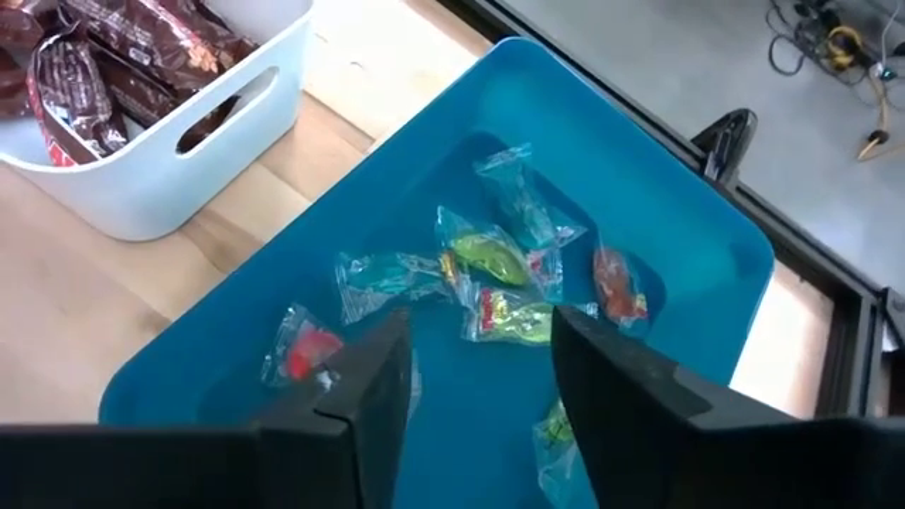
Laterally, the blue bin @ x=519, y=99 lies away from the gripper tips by 30 millimeters to the right.
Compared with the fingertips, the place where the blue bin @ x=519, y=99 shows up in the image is higher.
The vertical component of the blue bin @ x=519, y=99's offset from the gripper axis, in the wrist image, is 44 millimeters up.
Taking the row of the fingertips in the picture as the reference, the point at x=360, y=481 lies below it.
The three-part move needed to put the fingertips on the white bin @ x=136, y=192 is 132 millimeters to the left, 15 millimeters up and 77 millimeters forward.
